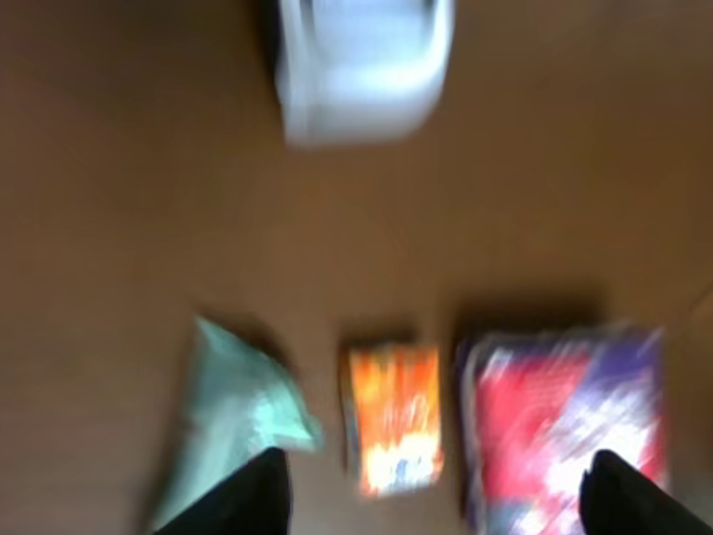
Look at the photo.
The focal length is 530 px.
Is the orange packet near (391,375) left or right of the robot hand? Aligning the TCP with the orange packet requires a shift to the left.
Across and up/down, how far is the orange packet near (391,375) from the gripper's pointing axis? In the gripper's own frame, pointing the fingers straight at the orange packet near (391,375) calls for a shift of 1.0 in left and 4.3 in down.
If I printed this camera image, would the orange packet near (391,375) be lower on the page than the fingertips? No.
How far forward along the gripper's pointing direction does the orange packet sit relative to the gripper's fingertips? Along the tool axis, the orange packet sits beyond the tool tip by 7.4 in.
